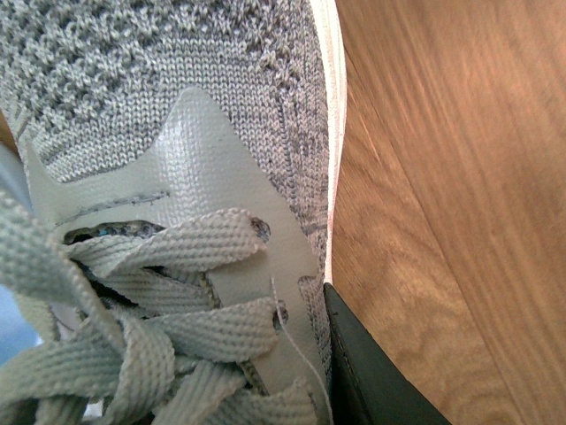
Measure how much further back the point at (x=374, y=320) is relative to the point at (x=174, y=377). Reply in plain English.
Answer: The point at (x=374, y=320) is 0.143 m farther back.
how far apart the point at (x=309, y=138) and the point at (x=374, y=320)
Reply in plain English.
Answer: Approximately 0.151 m.
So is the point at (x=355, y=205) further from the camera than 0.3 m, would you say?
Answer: Nope.
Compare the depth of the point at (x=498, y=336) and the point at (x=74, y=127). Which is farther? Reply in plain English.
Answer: The point at (x=498, y=336) sits farther back.
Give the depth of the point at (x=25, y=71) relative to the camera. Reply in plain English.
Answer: That's 0.069 m.
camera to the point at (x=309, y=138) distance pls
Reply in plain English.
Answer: Estimated at 0.081 m.
